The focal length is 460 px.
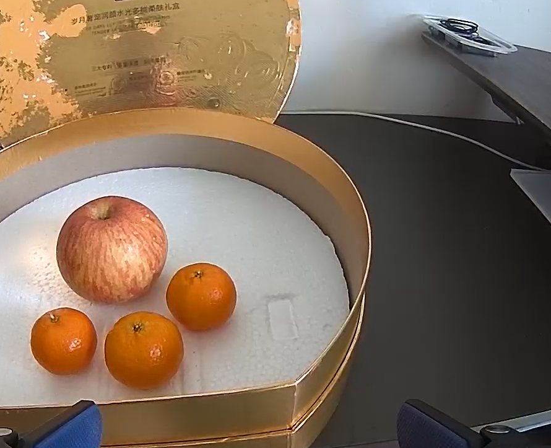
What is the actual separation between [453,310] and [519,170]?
0.936ft

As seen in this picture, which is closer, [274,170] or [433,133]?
[274,170]

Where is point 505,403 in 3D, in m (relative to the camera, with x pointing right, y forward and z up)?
(0.163, 0.273, -0.118)

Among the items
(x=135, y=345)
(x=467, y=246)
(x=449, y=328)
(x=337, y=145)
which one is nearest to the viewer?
(x=135, y=345)

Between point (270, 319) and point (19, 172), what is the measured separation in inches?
11.27

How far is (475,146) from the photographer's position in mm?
584

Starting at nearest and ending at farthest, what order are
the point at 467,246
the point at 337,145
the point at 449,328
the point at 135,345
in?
1. the point at 135,345
2. the point at 449,328
3. the point at 467,246
4. the point at 337,145

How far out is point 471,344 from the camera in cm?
31.7

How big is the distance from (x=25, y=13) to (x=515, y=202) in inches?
23.27

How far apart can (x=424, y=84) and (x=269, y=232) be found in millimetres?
394

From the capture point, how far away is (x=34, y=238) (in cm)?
38.6

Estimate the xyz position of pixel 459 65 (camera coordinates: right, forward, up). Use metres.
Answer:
(0.224, 0.510, 0.198)

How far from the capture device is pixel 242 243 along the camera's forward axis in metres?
0.377

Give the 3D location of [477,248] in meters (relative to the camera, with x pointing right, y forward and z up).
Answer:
(0.192, 0.410, -0.018)

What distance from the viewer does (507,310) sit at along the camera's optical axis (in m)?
0.345

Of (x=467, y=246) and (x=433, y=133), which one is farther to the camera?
(x=433, y=133)

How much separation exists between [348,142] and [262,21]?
19.3cm

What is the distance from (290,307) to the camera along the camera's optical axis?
1.050 ft

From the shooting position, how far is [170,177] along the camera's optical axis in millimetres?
457

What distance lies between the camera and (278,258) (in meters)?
0.361

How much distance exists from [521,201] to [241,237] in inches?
12.98

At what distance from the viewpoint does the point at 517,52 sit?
55.9 centimetres
